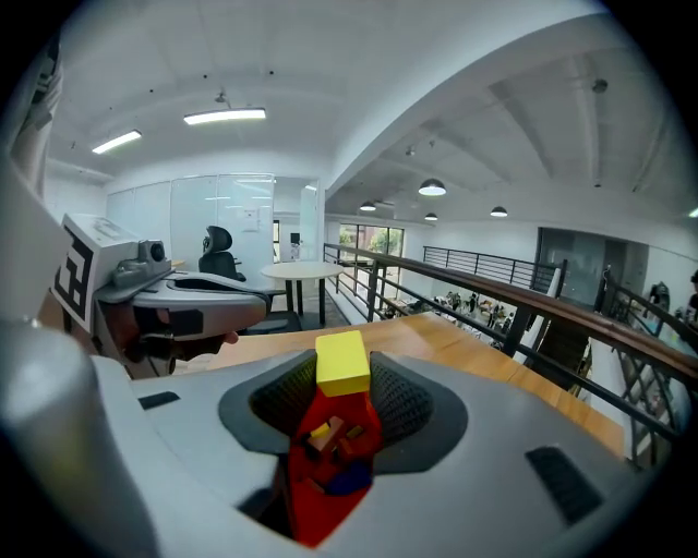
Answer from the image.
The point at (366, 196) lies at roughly 612.6 centimeters from the camera.
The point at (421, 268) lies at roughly 105.3 centimeters from the camera.
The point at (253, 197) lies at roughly 289.8 centimeters from the camera.
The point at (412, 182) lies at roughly 522.7 centimeters from the camera.
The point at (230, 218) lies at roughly 283.3 centimeters from the camera.
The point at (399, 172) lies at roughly 464.1 centimeters from the camera.
